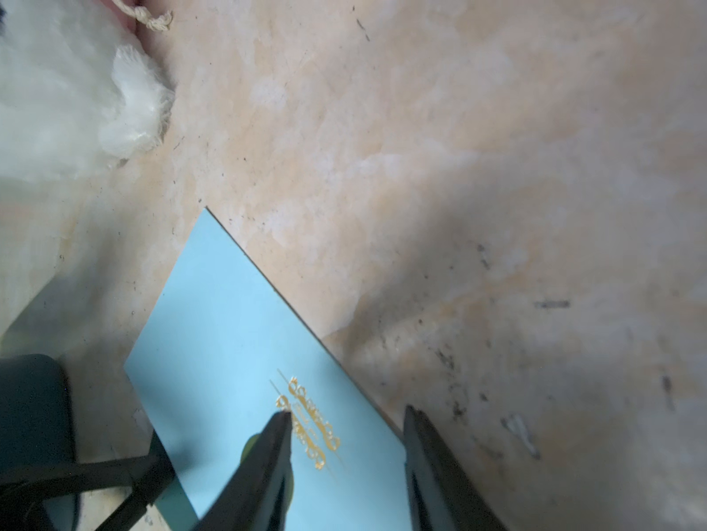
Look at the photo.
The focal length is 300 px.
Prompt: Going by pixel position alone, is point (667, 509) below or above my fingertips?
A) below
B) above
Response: A

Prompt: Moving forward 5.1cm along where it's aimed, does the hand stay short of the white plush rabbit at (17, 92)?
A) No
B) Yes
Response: B

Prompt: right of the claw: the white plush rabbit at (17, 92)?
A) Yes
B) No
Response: B

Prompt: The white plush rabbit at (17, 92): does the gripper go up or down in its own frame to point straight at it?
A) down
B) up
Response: B

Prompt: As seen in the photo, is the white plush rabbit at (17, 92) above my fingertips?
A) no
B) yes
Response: B

